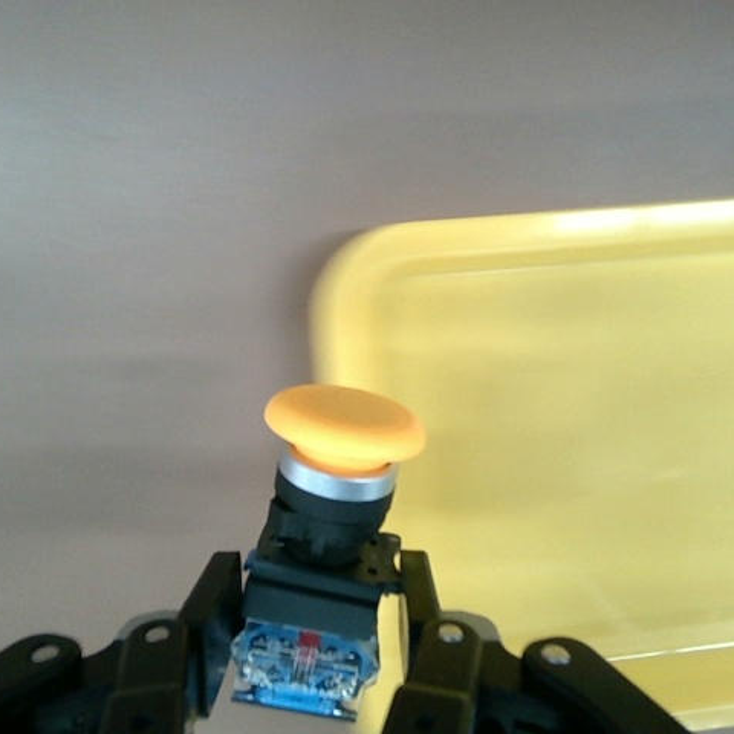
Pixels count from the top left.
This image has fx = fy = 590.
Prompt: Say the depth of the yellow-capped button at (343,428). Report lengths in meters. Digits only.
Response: 0.137

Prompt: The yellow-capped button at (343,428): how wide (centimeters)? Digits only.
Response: 3.7

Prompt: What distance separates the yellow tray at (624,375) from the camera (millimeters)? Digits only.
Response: 280

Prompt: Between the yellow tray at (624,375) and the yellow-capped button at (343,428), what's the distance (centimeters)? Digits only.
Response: 19.3

